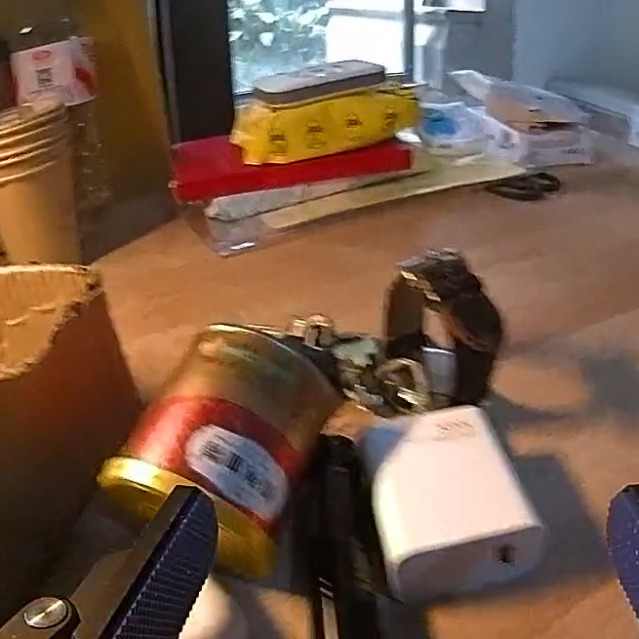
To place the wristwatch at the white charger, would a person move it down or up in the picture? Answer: down
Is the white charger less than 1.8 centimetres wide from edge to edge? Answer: no
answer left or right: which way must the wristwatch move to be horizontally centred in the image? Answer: left
